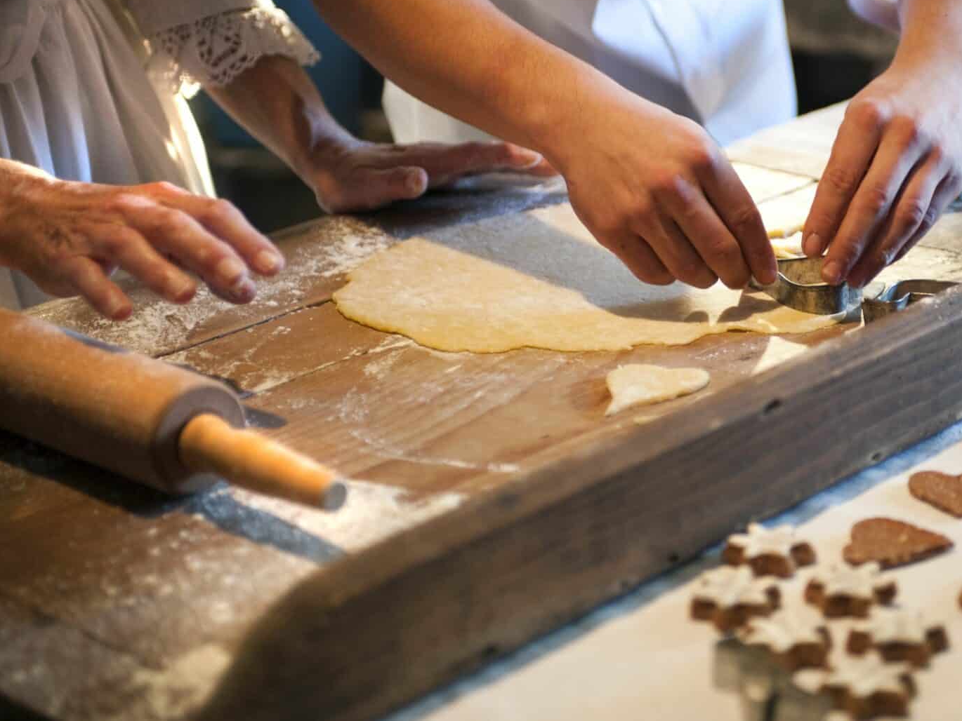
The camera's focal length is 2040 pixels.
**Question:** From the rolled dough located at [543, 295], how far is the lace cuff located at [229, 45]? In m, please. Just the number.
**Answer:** 0.36

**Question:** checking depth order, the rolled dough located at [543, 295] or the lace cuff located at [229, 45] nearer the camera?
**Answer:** rolled dough

